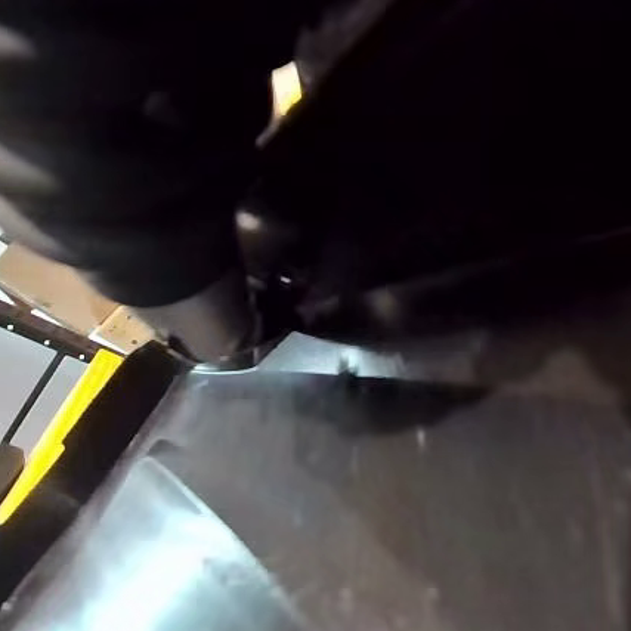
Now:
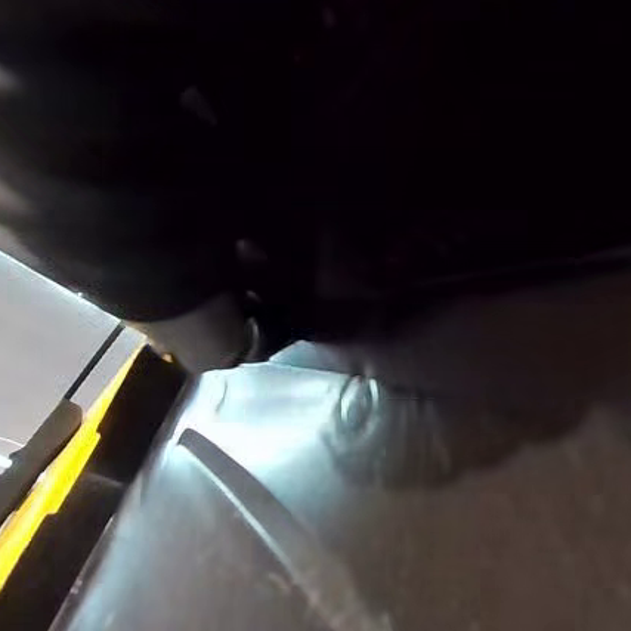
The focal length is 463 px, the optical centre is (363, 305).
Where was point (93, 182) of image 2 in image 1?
on the gripper
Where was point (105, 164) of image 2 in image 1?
on the gripper
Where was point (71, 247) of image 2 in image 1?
on the gripper
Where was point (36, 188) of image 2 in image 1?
on the gripper
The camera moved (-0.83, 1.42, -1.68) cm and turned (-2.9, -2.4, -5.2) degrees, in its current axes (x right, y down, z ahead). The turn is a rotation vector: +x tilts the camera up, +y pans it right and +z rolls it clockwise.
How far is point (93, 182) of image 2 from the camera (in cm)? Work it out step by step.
Same point in image 1: it moves with the camera, so can't triangulate
Depth by eye ≈ 6.5 cm
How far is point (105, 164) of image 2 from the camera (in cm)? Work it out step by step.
Same point in image 1: it moves with the camera, so can't triangulate
Depth by eye ≈ 6.4 cm
